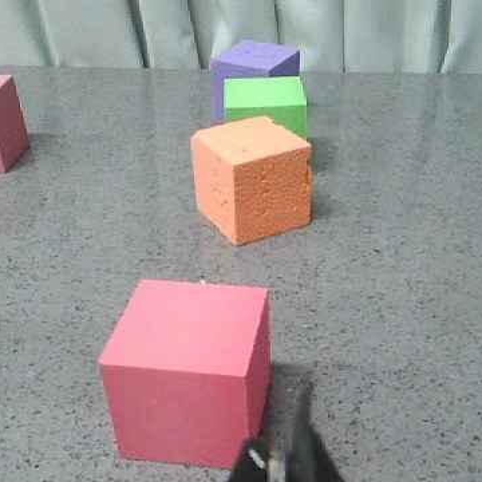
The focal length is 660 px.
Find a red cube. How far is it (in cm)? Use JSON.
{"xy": [186, 355], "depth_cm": 27.1}
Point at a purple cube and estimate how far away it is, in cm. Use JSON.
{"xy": [252, 59], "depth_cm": 57.5}
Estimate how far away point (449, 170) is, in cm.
53.1
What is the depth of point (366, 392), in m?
0.34
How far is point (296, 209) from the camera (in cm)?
45.5
